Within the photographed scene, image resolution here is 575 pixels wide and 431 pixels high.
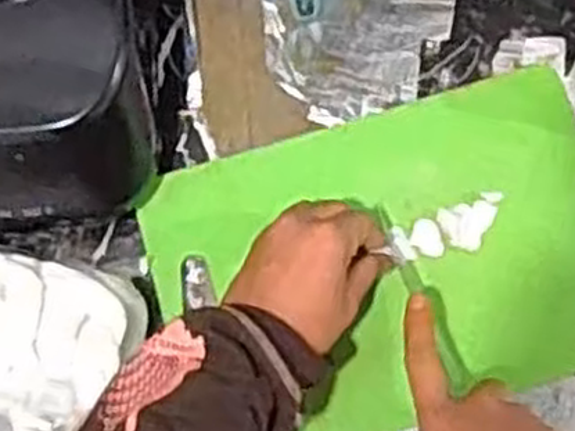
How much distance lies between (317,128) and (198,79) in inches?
3.49

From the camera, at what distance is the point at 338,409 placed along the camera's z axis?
2.132 feet

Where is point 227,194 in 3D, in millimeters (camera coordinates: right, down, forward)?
(-39, -14, 685)

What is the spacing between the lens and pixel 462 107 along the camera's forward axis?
0.685 metres

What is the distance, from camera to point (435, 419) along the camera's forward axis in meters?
0.539

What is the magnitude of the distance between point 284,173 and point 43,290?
0.170 m

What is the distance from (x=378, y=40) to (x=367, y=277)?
0.599 feet

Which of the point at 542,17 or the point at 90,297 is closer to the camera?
the point at 90,297

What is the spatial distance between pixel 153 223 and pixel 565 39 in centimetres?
31.3

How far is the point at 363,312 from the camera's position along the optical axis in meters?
0.658

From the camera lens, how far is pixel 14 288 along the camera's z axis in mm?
642

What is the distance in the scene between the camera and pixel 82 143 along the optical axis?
0.650 meters

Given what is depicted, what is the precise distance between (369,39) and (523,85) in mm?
113

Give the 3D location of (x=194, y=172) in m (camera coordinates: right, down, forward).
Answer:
(-0.062, -0.029, 0.687)

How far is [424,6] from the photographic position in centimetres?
71.0

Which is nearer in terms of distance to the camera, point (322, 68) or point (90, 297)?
point (90, 297)

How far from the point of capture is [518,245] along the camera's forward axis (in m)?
0.661

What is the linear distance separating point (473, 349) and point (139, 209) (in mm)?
236

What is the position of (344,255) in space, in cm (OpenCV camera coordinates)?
(3.2, 2.3, 57.7)

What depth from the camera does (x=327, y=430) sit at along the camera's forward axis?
2.123ft
